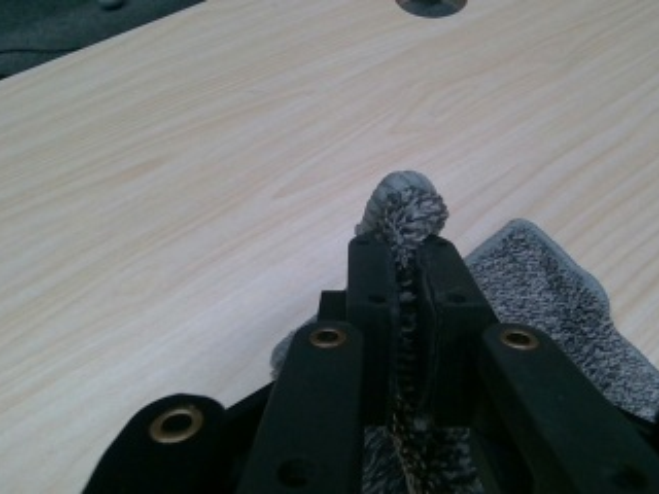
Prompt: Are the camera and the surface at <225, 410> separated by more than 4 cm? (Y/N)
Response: Y

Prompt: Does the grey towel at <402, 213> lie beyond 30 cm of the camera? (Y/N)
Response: N

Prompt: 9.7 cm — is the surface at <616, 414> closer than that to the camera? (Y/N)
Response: Y

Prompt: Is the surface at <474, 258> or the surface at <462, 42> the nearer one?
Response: The surface at <474, 258>

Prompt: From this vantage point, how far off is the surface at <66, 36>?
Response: 134.3 cm

